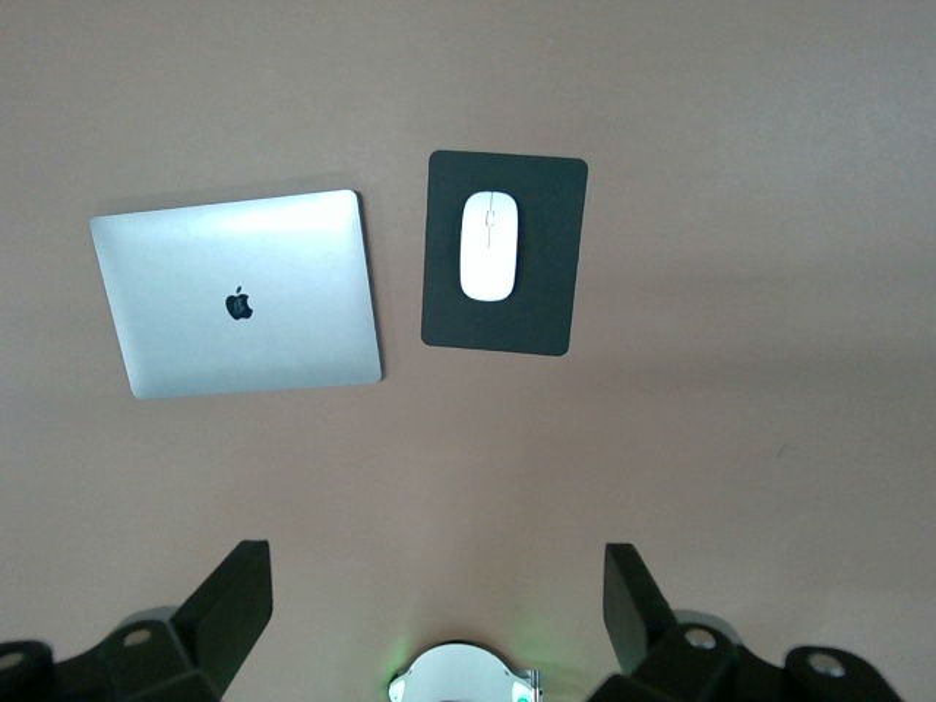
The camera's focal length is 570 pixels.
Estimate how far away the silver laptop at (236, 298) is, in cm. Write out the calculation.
Real size ≈ 20.9 cm
Endpoints: (226, 204), (246, 390)
Size in pixels = √((246 - 226)² + (390 - 204)²) = 187 px
Depth = focal length × real size / size in pixels = 570 × 20.9 / 187 = 63.7 cm
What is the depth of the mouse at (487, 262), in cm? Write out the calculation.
Real size ≈ 11.3 cm
Endpoints: (486, 302), (491, 192)
Size in pixels = √((491 - 486)² + (302 - 192)²) = 110 px
Depth = focal length × real size / size in pixels = 570 × 11.3 / 110 = 58.6 cm
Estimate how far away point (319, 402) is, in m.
0.661
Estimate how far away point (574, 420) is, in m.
0.649
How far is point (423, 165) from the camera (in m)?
0.590
